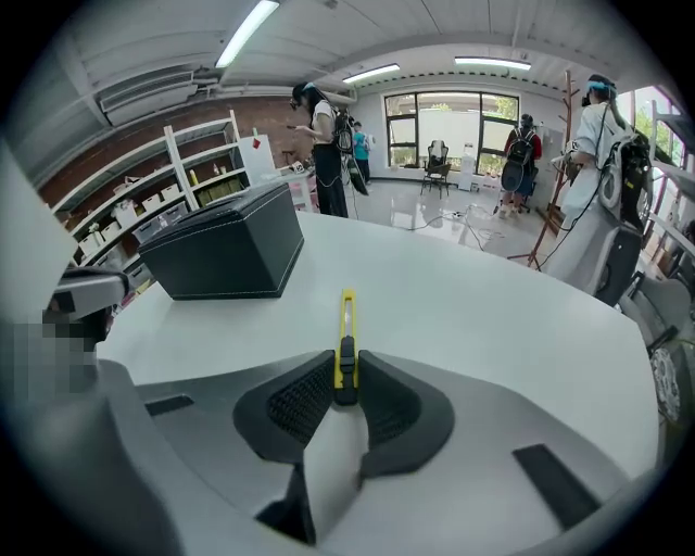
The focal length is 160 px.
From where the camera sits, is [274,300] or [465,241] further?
[465,241]

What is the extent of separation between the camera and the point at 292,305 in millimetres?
154

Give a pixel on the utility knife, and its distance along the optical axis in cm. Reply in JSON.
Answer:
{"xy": [345, 326], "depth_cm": 13.0}

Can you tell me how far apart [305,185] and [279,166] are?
104.66 inches

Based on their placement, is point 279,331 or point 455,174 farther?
point 455,174

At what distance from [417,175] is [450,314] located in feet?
16.13

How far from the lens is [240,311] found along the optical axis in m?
0.15

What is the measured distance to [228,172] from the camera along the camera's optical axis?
2.30 metres

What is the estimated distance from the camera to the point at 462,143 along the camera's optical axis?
2885mm

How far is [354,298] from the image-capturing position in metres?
0.14

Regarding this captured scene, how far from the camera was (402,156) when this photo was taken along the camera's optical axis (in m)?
3.97

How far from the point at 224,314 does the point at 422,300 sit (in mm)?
205

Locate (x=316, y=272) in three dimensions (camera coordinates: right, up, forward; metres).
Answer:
(-0.039, 0.003, 0.189)

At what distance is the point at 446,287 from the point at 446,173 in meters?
3.60

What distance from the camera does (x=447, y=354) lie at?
104 millimetres

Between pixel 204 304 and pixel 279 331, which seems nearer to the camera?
pixel 279 331

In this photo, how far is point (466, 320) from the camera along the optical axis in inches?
4.79

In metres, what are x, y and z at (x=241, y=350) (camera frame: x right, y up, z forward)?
(-0.094, -0.066, 0.120)
